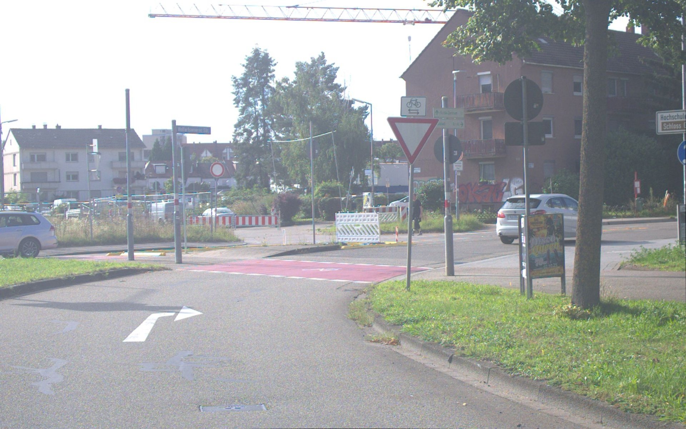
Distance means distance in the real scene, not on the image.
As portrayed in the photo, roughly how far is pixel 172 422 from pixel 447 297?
31.0 ft

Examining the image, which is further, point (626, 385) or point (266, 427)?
point (626, 385)

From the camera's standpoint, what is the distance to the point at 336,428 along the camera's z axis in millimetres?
8290

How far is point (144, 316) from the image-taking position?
666 inches

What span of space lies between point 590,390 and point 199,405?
2926 mm

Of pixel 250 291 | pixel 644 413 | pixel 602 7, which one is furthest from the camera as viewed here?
pixel 250 291

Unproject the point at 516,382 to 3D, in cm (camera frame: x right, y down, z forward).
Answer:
(140, 136, 976)

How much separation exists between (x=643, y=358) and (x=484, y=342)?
6.01ft

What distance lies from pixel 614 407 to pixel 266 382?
10.5 ft

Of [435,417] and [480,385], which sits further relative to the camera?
[480,385]

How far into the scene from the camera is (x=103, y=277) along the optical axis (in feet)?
80.9

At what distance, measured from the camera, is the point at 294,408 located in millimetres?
9261

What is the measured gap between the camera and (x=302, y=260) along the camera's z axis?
3108cm

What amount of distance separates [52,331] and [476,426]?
801 cm

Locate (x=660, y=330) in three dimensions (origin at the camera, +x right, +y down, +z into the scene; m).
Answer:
(3.32, 1.25, 12.75)

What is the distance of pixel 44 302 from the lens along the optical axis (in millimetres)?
19431

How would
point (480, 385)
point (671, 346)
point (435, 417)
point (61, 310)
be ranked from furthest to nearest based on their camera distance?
point (61, 310) → point (671, 346) → point (480, 385) → point (435, 417)

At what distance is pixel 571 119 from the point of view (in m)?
76.7

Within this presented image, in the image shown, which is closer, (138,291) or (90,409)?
(90,409)

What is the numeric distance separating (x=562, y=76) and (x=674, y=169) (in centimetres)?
893

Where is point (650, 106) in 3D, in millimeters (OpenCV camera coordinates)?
(19841, -6575, 78481)

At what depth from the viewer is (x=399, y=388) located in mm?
10029

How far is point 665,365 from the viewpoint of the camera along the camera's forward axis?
1020 cm
